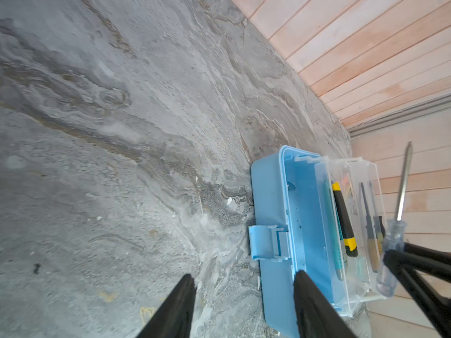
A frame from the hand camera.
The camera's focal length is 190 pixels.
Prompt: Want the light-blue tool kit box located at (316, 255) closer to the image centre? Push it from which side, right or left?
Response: right

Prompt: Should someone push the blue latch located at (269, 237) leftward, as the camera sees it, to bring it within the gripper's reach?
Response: yes

